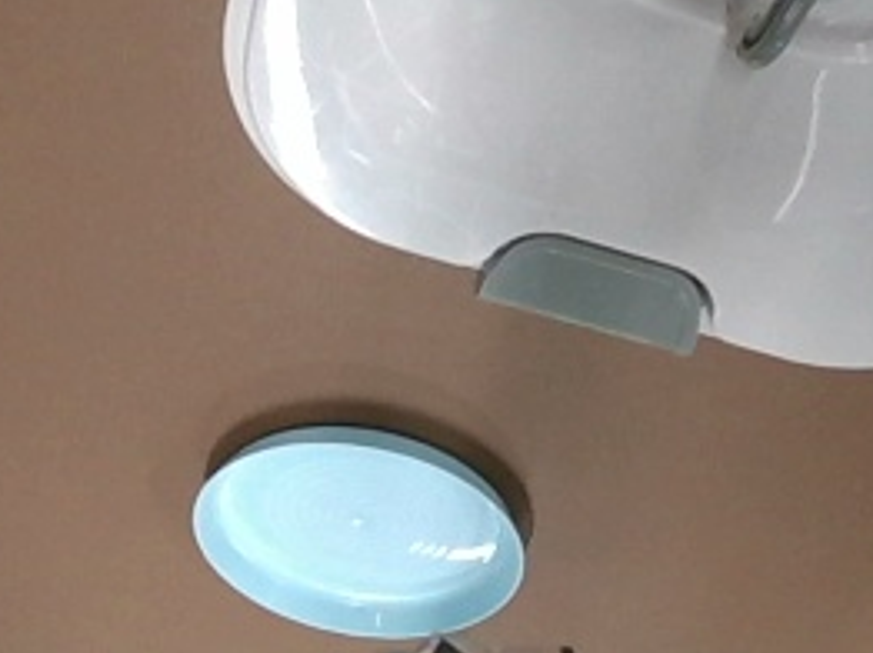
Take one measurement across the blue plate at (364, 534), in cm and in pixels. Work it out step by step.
Actual size ~ 18.1 cm
Edges: (198, 509), (525, 555)
Size in pixels = sqrt((525 - 198)**2 + (555 - 509)**2) = 330 px
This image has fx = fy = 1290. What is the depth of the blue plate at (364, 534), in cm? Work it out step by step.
Depth = focal length * actual size / size in pixels = 1290 * 18.1 / 330 = 70.8 cm
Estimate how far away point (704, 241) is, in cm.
34.6
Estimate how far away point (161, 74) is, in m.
0.526
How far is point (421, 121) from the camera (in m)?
0.333
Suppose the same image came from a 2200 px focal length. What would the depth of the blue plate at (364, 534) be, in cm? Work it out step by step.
Depth = focal length * actual size / size in pixels = 2200 * 18.1 / 330 = 120.7 cm
